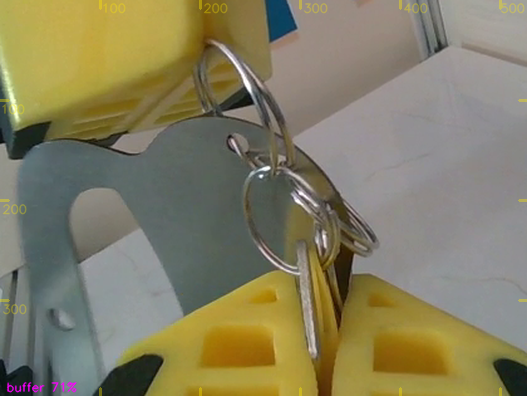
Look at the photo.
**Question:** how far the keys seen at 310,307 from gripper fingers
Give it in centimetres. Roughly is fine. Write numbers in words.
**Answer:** Two centimetres

